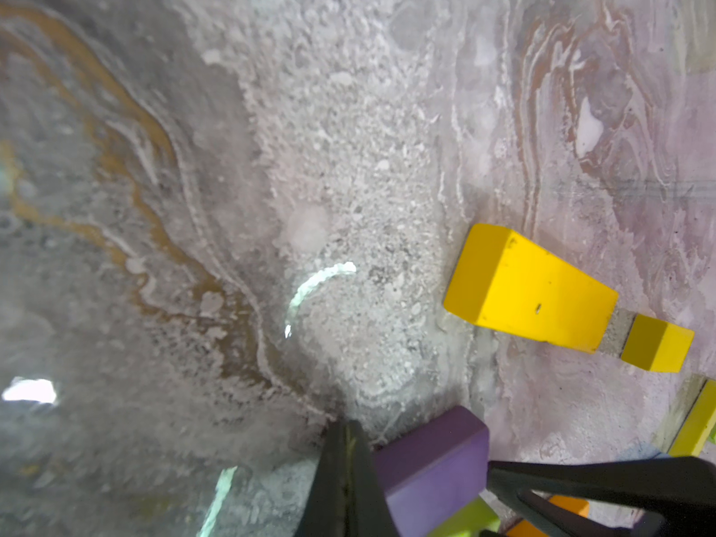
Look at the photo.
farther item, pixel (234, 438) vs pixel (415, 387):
pixel (415, 387)
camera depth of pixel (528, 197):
12 cm
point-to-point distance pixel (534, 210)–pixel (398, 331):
7 cm
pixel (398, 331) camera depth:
10 cm
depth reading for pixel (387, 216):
9 cm
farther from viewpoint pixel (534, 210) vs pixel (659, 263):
pixel (659, 263)
